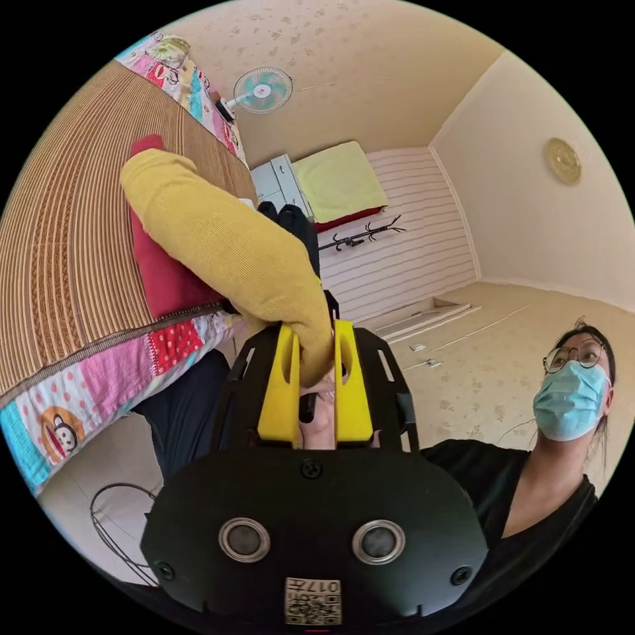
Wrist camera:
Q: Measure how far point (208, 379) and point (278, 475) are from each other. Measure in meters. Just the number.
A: 0.38
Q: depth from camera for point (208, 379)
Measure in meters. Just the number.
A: 0.35
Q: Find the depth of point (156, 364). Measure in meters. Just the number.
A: 0.22
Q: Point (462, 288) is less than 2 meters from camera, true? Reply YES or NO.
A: NO
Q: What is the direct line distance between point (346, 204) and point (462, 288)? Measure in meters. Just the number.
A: 2.29
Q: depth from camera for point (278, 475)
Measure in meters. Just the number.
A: 0.04
